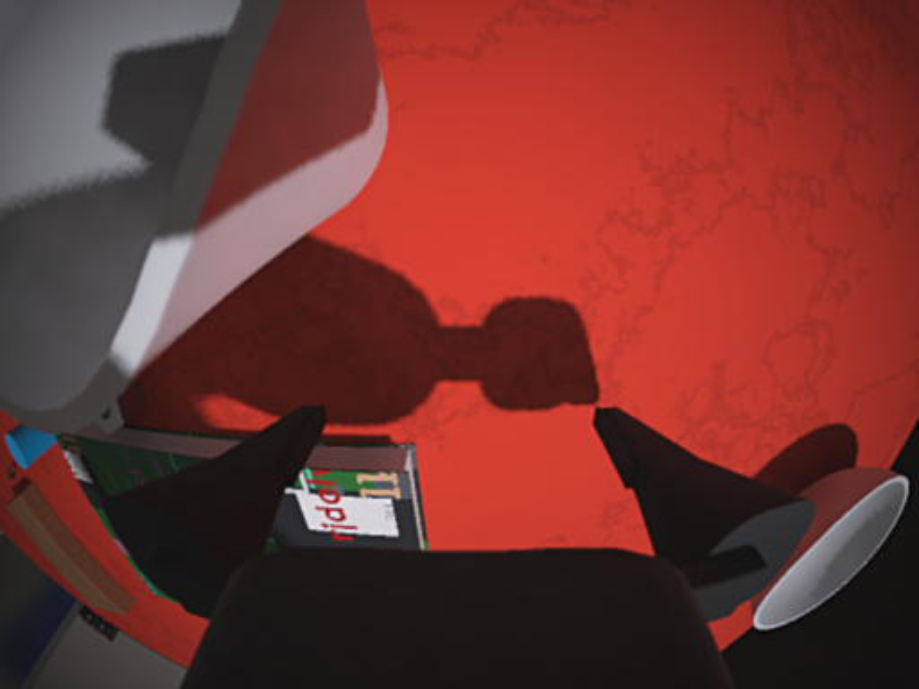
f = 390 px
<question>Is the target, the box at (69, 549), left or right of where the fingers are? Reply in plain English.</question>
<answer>The side of the gripper that the box is on is the left.</answer>
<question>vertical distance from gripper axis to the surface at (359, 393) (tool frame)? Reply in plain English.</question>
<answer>According to the wrist camera, the surface at (359, 393) sits relative to the claw's center line at 2mm up.</answer>
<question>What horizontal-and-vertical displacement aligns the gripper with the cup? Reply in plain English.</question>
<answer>The end effector points straight at the cup after shifting 82mm to the left and 82mm up.</answer>
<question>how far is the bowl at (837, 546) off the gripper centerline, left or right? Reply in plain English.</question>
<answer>The left-right offset of the bowl with respect to the end effector is 239mm to the right.</answer>
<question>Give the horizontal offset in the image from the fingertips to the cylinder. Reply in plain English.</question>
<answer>The TCP must translate sideways to align with the cylinder, by 242mm to the left.</answer>
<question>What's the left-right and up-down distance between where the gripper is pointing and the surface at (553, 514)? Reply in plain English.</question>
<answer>The horizontal and vertical correction to target the surface at (553, 514) is 38mm to the right and 53mm down.</answer>
